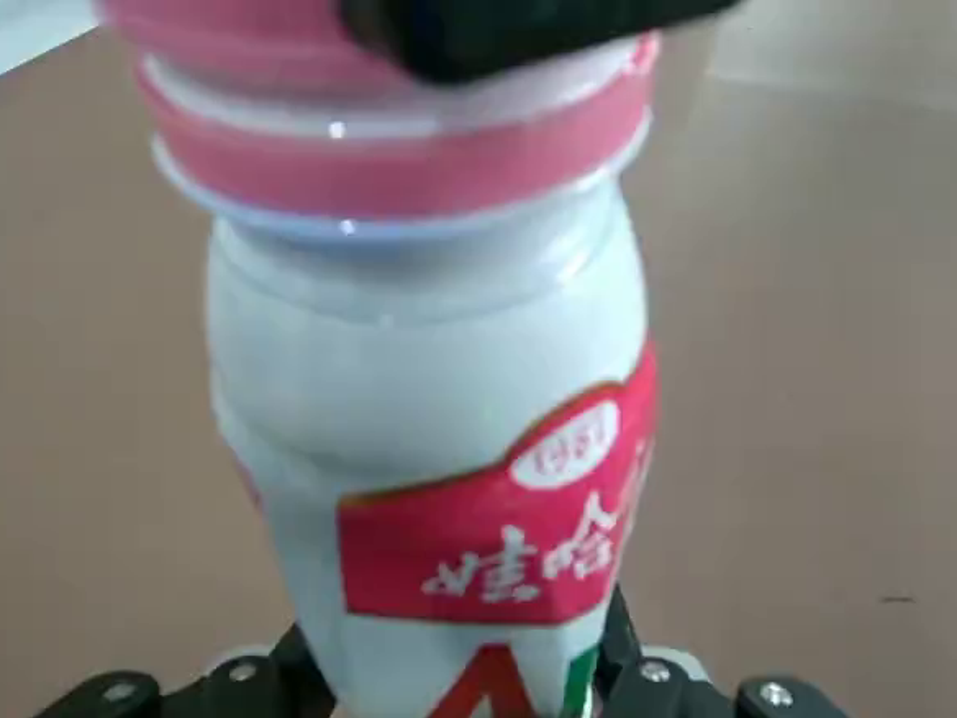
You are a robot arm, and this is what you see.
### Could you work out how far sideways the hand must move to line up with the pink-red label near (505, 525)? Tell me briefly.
From here, 1.0 centimetres right.

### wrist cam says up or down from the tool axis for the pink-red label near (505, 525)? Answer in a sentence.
I'd say up.

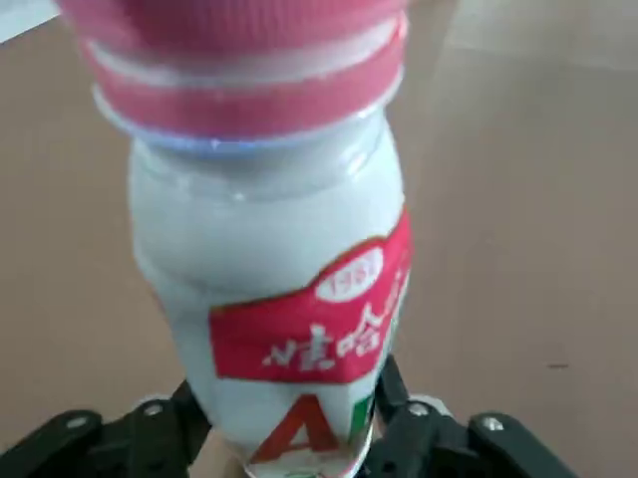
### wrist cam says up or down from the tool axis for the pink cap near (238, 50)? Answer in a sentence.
I'd say up.

